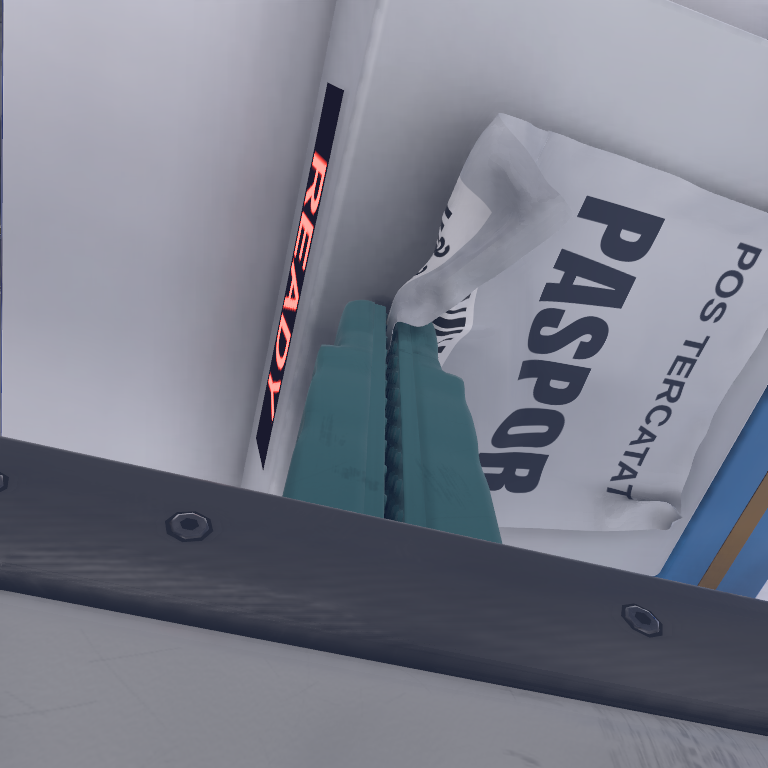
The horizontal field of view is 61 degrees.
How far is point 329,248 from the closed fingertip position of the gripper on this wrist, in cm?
3.2

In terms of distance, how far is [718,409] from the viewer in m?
0.27

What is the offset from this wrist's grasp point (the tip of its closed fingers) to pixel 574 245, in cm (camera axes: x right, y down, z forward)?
(6.2, -3.4, 2.4)

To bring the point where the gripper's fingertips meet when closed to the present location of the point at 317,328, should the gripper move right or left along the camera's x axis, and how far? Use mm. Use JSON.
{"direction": "left", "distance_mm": 20}

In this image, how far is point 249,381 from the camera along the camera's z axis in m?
0.26

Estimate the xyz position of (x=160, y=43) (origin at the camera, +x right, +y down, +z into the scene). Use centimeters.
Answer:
(-6.7, -10.2, 19.5)

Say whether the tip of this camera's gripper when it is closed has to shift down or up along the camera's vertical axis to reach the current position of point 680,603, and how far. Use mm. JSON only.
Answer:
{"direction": "down", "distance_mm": 37}

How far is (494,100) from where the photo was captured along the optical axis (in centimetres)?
18.1

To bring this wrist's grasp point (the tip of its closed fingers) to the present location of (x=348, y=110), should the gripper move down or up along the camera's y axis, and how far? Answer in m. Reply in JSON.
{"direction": "up", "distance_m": 0.063}

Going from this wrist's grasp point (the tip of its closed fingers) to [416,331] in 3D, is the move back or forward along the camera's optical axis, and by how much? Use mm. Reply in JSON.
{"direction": "back", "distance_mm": 19}

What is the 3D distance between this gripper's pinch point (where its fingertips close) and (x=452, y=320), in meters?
0.02

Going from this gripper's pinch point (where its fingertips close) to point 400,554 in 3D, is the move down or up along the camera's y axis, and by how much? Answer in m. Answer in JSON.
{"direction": "down", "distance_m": 0.030}

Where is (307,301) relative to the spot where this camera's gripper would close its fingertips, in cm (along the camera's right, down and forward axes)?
(-2.3, -1.4, 1.5)

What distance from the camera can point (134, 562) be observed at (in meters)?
0.06

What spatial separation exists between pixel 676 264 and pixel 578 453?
3.15 inches

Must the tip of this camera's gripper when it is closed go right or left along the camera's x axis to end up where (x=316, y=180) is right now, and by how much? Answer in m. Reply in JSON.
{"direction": "left", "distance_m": 0.020}

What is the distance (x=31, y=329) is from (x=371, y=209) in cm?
12.8

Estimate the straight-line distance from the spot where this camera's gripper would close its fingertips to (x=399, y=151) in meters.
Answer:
0.05

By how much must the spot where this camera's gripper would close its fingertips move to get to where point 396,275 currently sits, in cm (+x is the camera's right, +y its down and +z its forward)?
(0.5, -2.2, 1.3)

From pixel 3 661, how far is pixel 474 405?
0.18m
